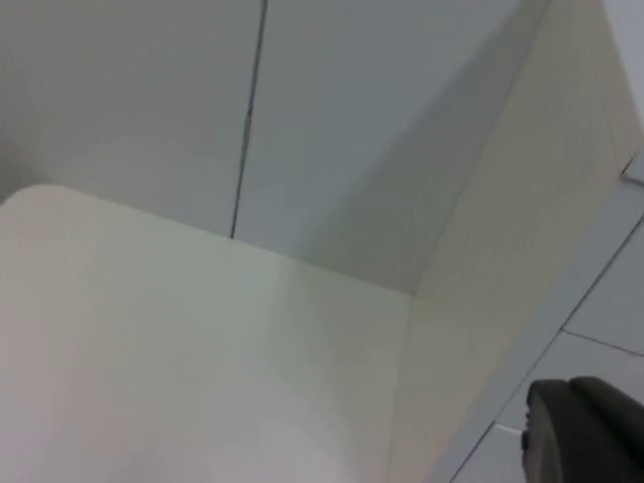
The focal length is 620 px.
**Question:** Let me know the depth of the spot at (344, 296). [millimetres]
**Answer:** 628 mm.

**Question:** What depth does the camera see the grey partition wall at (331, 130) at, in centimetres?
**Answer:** 54 cm.

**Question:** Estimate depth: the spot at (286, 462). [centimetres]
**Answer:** 48 cm.

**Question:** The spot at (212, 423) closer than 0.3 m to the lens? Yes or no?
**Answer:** No.

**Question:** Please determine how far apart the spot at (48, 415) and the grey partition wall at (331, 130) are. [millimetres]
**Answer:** 319 mm.

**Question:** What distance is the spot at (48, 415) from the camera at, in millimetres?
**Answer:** 465 mm.

